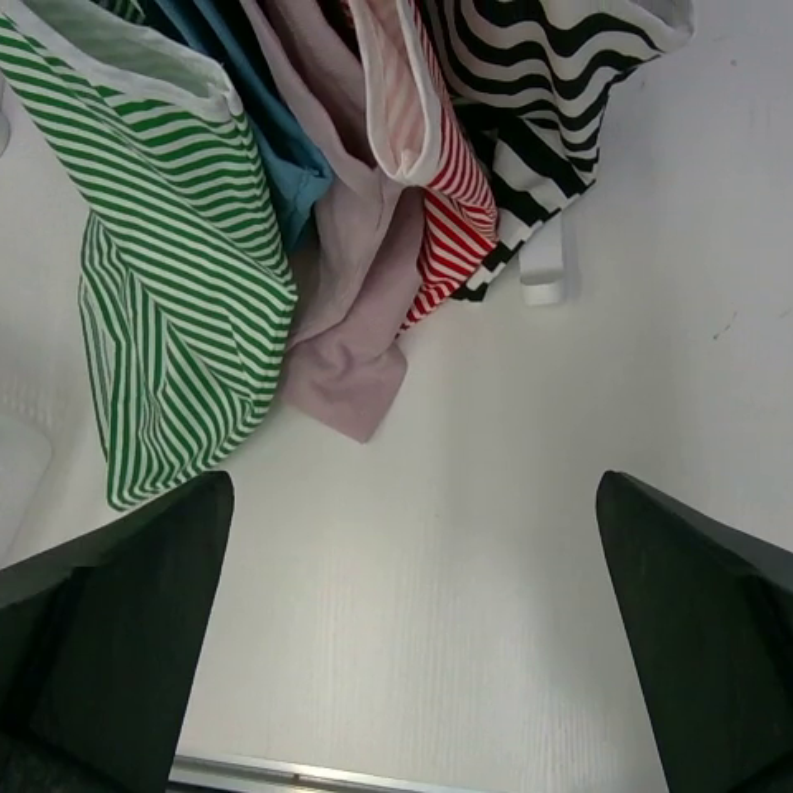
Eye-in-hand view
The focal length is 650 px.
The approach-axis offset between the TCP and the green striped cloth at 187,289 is 25 cm.
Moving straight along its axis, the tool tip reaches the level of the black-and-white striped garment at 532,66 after 26 cm.
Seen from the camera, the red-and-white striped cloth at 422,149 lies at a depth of 26 cm.
